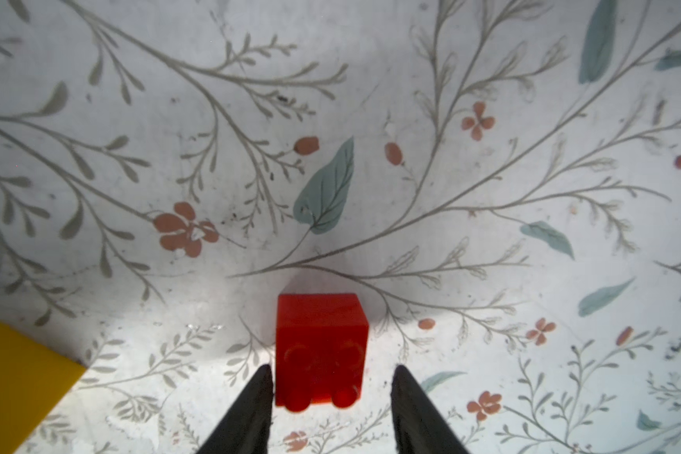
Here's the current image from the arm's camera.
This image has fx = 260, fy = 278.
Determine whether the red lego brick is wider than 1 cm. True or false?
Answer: True.
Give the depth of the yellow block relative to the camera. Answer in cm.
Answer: 8.8
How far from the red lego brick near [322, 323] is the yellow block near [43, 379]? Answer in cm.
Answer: 9.6
